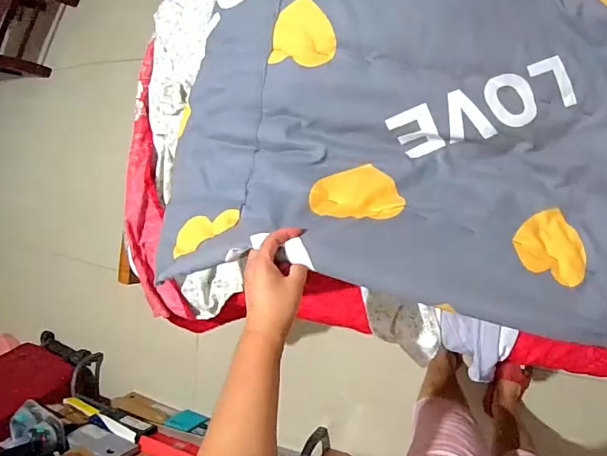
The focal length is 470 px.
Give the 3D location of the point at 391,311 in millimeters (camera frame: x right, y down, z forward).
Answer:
(149, 141, 780)

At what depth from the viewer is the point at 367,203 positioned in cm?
64.5

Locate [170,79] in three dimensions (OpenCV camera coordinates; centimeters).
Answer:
(-27.2, -28.9, 87.0)

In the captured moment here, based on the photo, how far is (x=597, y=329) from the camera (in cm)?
58.9

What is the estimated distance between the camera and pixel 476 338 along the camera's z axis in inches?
28.73

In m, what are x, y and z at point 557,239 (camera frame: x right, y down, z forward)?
(0.386, 0.011, 0.647)

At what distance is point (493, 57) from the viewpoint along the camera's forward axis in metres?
0.654

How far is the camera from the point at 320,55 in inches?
27.47

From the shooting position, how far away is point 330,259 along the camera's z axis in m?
0.606

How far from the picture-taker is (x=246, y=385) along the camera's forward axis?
1.569ft

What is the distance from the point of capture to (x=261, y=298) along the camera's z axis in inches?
20.70

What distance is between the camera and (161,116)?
880 millimetres
